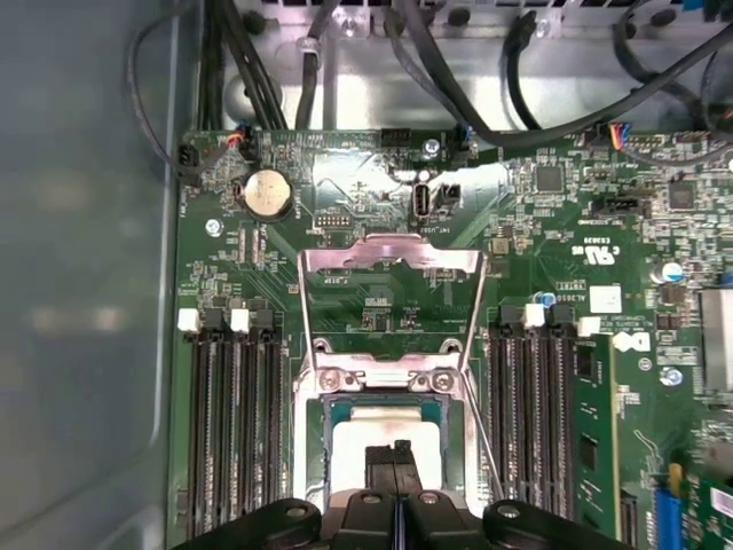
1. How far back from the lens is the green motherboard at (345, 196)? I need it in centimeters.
The green motherboard at (345, 196) sits about 19.9 centimeters away.
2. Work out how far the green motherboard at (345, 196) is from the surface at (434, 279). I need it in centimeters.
5.3 centimeters or so.
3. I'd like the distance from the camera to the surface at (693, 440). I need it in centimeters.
18.8 centimeters or so.
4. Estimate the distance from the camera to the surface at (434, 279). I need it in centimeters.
Around 19.5 centimeters.
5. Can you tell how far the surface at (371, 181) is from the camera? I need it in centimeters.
I'd estimate 19.9 centimeters.
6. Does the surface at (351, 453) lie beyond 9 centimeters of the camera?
yep
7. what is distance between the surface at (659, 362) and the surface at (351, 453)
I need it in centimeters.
Just about 13.5 centimeters.
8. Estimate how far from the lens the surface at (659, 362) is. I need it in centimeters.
Roughly 19.1 centimeters.
